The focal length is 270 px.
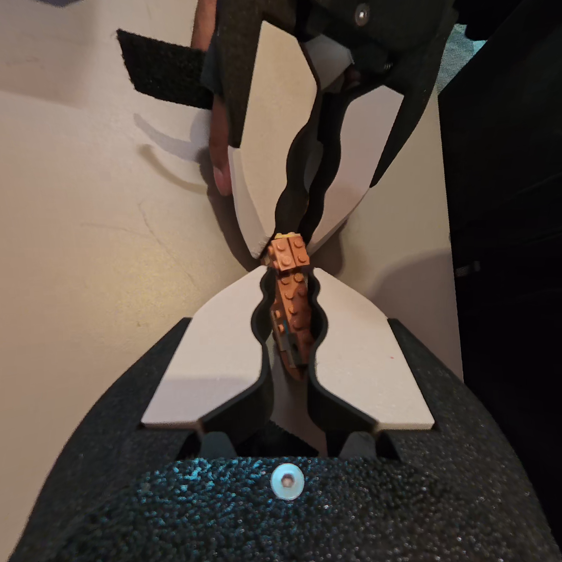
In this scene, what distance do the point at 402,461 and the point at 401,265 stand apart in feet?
0.585

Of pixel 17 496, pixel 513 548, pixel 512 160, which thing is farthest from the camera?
pixel 512 160

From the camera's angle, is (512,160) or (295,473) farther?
(512,160)

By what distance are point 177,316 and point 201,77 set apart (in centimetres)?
11.0

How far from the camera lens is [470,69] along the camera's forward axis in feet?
0.809

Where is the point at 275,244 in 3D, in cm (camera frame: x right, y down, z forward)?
(-0.3, -1.8, 13.8)

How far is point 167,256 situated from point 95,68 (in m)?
0.114

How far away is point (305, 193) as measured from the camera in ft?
0.636

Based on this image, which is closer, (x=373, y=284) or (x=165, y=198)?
(x=165, y=198)

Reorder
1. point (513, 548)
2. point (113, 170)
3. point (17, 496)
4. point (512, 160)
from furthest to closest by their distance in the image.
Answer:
point (512, 160) > point (113, 170) > point (17, 496) > point (513, 548)

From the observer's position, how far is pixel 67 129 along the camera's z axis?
0.496ft

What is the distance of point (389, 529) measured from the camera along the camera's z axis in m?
0.041

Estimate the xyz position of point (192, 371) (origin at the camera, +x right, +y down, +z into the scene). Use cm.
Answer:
(-2.4, 2.5, 7.4)

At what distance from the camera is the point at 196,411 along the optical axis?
63 mm

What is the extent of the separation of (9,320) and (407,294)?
0.229 m

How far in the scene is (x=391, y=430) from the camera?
59 mm

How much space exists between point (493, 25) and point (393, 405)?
377 mm

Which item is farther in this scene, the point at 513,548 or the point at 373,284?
the point at 373,284

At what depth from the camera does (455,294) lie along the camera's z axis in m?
0.223

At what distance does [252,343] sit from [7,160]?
153 mm

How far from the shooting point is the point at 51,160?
0.475 feet

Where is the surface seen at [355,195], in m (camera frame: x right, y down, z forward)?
(0.039, -0.043, 0.142)

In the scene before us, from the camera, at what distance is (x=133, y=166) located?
0.158 m
